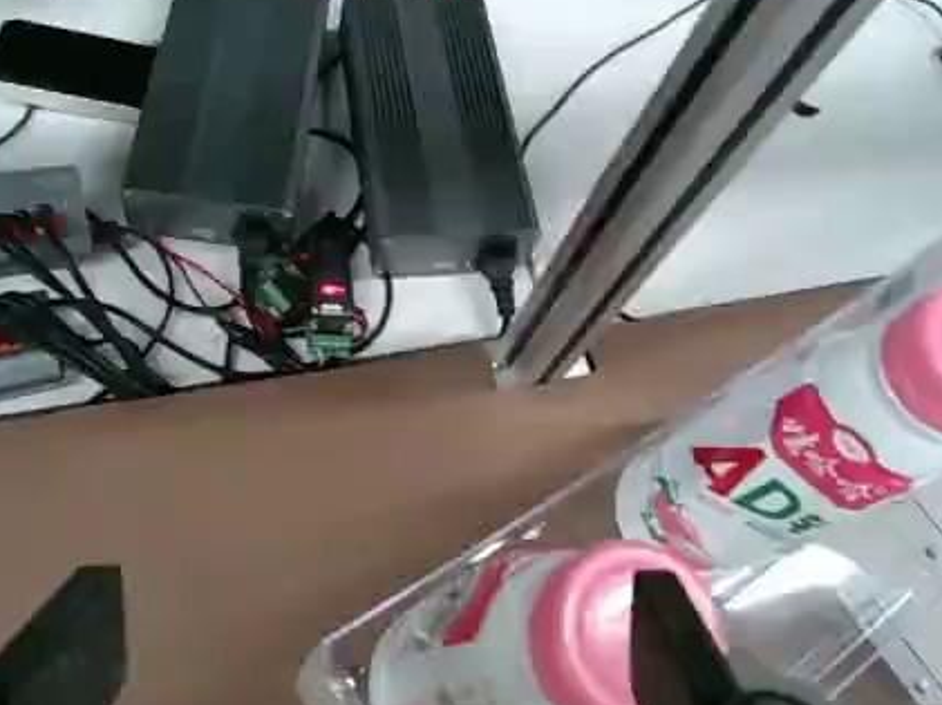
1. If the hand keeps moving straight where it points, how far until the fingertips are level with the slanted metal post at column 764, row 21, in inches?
7.1 inches
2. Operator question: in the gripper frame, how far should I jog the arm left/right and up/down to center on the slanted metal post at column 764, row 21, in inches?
Right by 5.0 inches, then up by 5.2 inches
